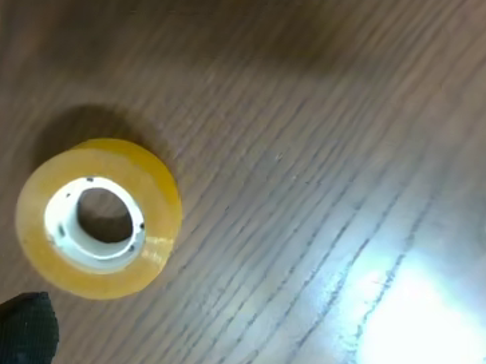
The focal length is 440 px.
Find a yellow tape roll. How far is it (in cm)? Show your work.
Location: (99, 269)
Endpoints: (27, 180), (170, 252)
Apparent size = sqrt((170 - 27)^2 + (252 - 180)^2) = 160 px
Physical size ≈ 5.4 cm
Depth = focal length * physical size / apparent size = 440 * 5.4 / 160 = 14.8 cm
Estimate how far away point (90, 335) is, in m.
0.181
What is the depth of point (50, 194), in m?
0.147
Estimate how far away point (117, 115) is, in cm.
15.9
